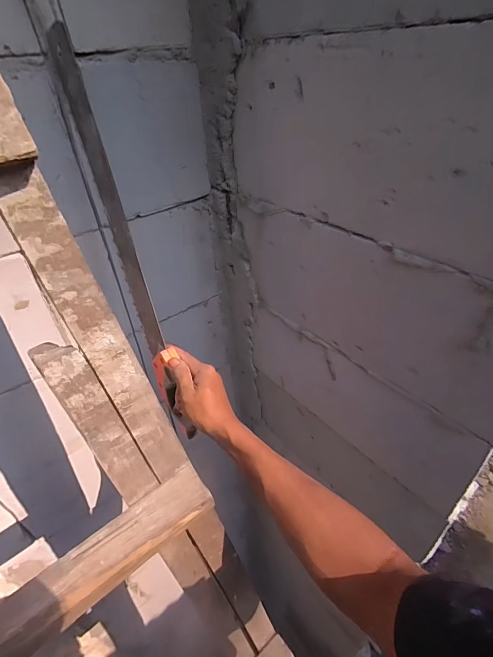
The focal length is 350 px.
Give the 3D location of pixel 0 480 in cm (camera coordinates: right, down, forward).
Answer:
(-42.3, 26.3, 60.9)

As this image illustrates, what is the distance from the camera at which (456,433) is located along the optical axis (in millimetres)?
442

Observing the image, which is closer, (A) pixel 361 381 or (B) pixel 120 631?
(A) pixel 361 381

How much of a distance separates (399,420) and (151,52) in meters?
0.620

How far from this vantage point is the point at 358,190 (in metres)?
0.413

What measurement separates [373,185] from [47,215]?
33.2 centimetres

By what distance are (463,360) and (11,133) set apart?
0.460 metres

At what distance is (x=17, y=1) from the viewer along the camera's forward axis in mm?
374

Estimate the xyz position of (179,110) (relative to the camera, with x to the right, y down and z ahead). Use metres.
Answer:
(-0.098, -0.318, 0.516)

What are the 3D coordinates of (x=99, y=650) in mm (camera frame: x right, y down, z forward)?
(-445, 979, 1066)

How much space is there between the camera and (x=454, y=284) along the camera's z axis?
360 mm

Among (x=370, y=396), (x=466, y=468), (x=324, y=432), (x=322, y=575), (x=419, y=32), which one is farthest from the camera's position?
(x=324, y=432)

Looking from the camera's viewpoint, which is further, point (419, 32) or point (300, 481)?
point (300, 481)

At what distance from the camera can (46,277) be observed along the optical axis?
0.979ft

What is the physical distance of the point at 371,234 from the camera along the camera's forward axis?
422 mm

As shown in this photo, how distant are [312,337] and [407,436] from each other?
0.687ft

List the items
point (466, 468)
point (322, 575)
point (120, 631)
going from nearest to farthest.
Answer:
point (322, 575), point (466, 468), point (120, 631)

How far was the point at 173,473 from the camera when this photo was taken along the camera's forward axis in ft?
1.336

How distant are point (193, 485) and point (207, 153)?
0.497 metres

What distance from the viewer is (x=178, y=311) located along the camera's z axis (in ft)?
2.263

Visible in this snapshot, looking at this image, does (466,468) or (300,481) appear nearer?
(300,481)

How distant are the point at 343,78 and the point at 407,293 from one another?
24.5 centimetres

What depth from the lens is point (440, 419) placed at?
1.482 feet
